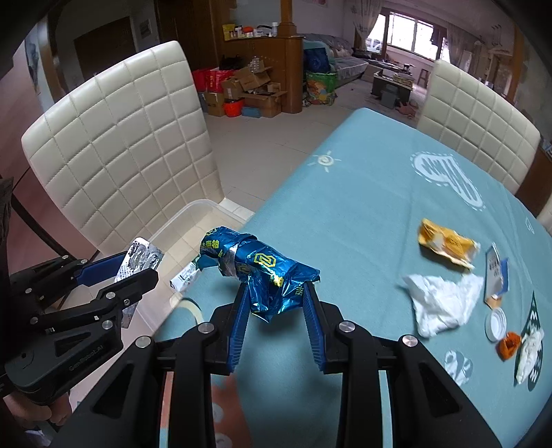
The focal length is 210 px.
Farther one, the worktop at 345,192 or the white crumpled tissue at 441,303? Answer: worktop
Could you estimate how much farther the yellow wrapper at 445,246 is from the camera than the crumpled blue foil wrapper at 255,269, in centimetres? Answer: 5.9
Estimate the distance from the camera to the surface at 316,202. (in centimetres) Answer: 23.4
